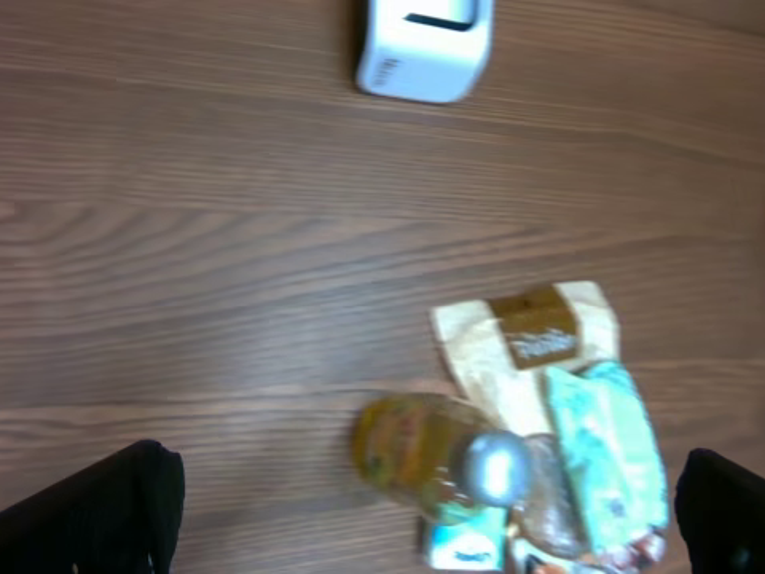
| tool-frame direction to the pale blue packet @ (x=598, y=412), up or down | down |
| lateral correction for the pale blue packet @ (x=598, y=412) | right: 12 cm |
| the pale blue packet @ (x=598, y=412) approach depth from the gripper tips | 22 cm |
